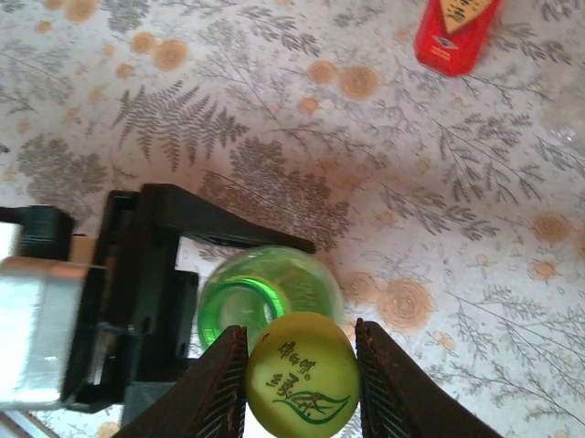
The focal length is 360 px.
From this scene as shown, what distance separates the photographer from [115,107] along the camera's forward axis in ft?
1.299

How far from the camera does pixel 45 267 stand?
3.82 inches

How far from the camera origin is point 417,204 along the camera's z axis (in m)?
0.324

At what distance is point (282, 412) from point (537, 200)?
1.043 feet

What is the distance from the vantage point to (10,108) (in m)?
0.418

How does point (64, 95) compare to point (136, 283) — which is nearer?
point (136, 283)

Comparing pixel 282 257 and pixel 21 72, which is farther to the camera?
pixel 21 72

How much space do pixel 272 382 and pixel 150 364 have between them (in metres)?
0.111

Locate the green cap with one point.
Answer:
[302, 388]

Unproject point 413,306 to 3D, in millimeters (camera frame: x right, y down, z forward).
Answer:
(103, 72, 306)

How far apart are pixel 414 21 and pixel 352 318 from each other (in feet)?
1.000

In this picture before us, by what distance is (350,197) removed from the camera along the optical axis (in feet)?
1.097

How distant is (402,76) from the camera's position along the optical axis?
0.352 m

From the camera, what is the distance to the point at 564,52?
0.333m

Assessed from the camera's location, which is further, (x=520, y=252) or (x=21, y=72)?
(x=21, y=72)

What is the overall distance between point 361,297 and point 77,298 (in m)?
0.250

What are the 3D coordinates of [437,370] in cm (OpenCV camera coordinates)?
(11.9, 12.3, 29.3)

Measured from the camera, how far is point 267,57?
0.380 meters
